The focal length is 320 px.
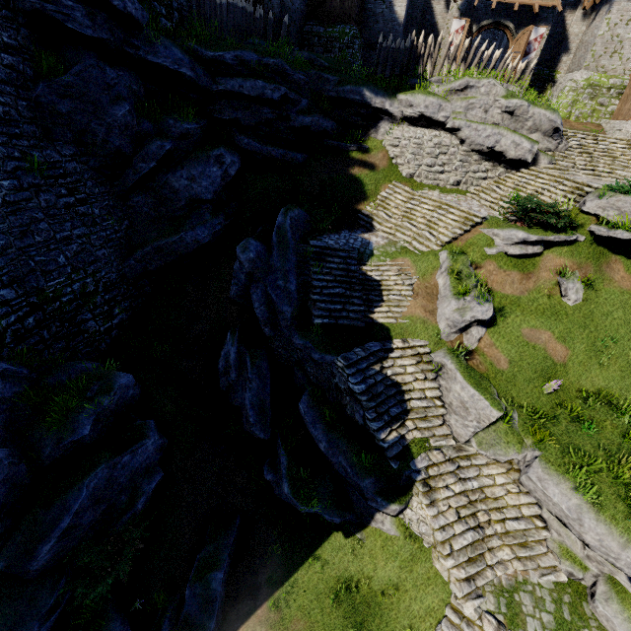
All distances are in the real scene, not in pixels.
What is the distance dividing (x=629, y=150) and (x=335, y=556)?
83.5 ft

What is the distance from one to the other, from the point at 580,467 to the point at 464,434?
3.27 meters

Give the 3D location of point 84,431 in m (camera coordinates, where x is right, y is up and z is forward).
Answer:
(-6.72, -3.36, 9.16)

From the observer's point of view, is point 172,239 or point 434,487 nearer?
point 434,487

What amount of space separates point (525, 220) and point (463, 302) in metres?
5.78

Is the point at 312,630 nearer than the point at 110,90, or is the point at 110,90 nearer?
the point at 312,630

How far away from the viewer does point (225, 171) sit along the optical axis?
530 inches

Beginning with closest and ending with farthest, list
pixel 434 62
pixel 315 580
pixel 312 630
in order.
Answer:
pixel 312 630
pixel 315 580
pixel 434 62

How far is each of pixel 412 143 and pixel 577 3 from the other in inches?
669

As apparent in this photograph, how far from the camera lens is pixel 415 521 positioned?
10.1 metres

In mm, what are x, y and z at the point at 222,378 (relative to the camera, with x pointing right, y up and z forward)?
(-4061, -2729, 13750)

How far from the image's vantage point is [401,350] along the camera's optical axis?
12430mm

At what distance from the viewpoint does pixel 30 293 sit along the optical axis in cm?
1026

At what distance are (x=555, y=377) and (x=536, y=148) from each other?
12.3m

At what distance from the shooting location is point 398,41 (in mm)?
17188

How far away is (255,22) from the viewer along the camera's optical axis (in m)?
16.0

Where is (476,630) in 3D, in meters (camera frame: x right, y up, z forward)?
(4.39, -8.58, 8.59)

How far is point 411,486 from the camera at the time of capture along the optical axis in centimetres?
1057

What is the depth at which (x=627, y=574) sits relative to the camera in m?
8.48

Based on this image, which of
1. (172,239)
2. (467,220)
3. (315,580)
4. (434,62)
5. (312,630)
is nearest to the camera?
(312,630)

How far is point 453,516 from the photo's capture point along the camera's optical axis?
9961 mm

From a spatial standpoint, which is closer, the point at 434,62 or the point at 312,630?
the point at 312,630

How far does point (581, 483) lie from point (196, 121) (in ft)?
61.3
